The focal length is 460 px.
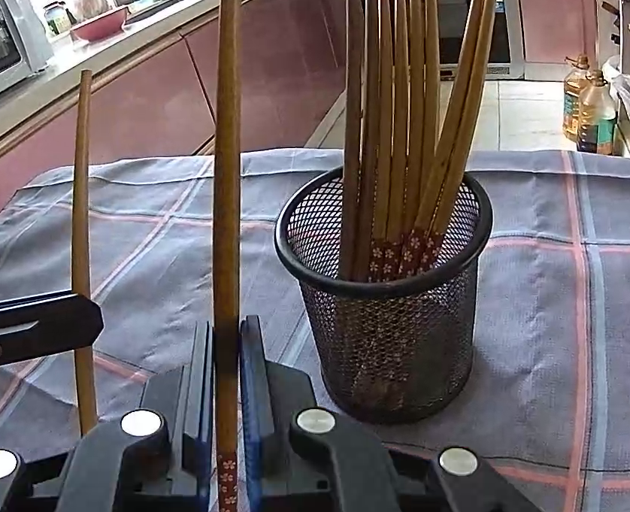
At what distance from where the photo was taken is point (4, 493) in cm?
5.3

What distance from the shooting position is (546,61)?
1979mm

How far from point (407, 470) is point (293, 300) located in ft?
0.71

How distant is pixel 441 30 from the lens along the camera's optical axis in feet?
6.84

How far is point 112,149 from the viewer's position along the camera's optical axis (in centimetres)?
90.0

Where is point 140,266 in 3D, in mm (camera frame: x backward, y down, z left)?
(-340, 9, 134)

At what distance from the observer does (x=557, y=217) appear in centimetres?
28.4

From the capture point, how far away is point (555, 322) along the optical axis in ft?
0.74

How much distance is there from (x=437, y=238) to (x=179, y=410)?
13.8cm

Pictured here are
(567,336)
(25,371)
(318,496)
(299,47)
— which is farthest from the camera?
(299,47)

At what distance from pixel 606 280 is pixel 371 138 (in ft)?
0.55

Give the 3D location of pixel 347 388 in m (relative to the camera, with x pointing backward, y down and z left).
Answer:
(-0.210, 0.062, -0.017)

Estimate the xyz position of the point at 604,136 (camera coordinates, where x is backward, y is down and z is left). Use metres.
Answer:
(-1.413, -0.397, -1.084)

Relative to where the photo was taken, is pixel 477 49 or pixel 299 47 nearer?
pixel 477 49

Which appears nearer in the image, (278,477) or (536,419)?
(278,477)

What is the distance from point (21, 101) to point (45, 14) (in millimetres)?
847

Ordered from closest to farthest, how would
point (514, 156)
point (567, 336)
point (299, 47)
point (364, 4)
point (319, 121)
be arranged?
point (364, 4)
point (567, 336)
point (514, 156)
point (299, 47)
point (319, 121)

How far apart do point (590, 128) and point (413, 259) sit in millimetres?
1624

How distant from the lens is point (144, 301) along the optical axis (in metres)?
0.31

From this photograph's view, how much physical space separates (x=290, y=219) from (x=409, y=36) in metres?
0.10

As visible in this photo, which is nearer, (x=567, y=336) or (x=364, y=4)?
(x=364, y=4)

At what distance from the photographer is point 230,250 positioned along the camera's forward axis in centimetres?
11.2

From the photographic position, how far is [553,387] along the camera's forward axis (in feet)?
0.66
